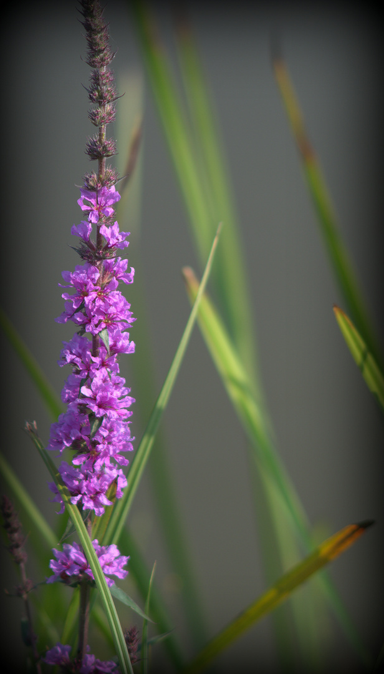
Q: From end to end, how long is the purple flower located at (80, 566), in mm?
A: about 27 millimetres
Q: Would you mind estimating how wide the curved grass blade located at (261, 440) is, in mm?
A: about 10 millimetres
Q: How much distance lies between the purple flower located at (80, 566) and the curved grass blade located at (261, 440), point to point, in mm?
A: about 116 millimetres
